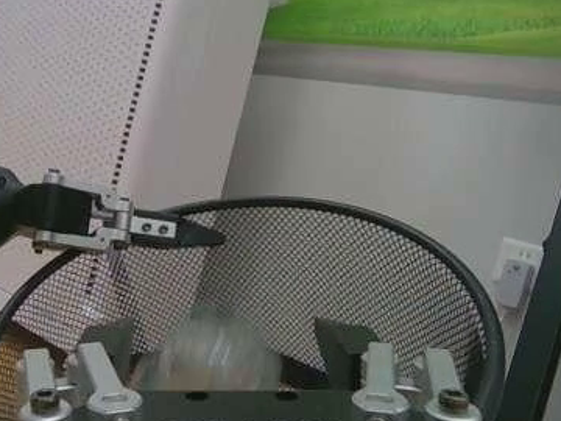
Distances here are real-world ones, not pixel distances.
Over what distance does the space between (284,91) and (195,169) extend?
0.424 meters

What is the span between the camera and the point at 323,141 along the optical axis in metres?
1.402

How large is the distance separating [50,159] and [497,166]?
33.08 inches

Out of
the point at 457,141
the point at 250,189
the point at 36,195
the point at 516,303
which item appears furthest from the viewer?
the point at 250,189

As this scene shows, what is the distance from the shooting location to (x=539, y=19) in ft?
3.937

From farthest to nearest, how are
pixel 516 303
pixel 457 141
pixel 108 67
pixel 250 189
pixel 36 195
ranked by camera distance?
pixel 250 189 → pixel 457 141 → pixel 516 303 → pixel 108 67 → pixel 36 195

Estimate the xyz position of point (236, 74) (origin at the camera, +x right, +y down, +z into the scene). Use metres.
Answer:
(-0.088, -0.265, 1.180)

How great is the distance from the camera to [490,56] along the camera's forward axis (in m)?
1.239

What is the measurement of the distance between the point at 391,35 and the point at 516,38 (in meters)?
0.249

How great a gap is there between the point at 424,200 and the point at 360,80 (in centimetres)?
30.4

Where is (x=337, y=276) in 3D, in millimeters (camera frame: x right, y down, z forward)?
(32, 39, 371)

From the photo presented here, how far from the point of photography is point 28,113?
1.141 metres

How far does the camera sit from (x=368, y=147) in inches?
53.10

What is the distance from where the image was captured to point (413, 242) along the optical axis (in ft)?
1.154

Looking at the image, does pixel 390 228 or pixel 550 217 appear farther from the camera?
pixel 550 217

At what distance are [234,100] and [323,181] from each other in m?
0.309

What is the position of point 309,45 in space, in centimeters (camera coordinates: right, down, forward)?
(6.4, -38.6, 144.7)

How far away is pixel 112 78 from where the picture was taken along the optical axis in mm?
1027

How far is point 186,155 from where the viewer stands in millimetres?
1107

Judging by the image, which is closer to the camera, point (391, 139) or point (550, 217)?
point (550, 217)

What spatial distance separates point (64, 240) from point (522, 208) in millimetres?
1031

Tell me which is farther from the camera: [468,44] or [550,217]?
[468,44]

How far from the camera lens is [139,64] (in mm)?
1001
